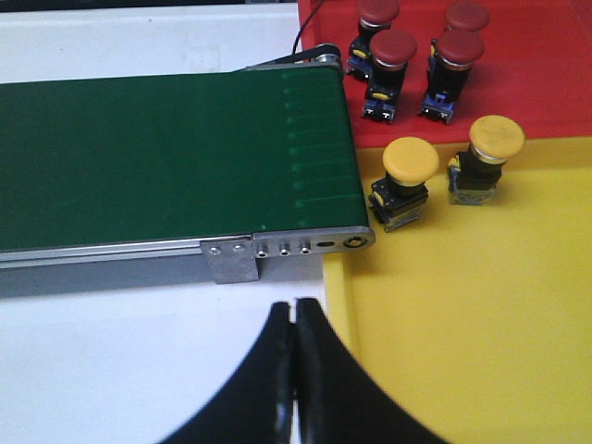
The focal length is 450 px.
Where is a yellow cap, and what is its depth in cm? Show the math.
Location: (410, 157)
Edges: (383, 161), (437, 161)
Apparent size = 437 - 383 = 54 px
Real size ≈ 3.6 cm
Distance = focal length × real size / apparent size = 450 × 3.6 / 54 = 30.0 cm
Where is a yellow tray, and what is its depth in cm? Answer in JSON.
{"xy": [463, 312], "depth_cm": 33.4}
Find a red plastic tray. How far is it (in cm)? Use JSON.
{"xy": [531, 78], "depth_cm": 45.6}
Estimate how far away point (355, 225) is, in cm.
29.3
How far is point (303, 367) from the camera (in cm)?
8.7
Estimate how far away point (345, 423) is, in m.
0.065
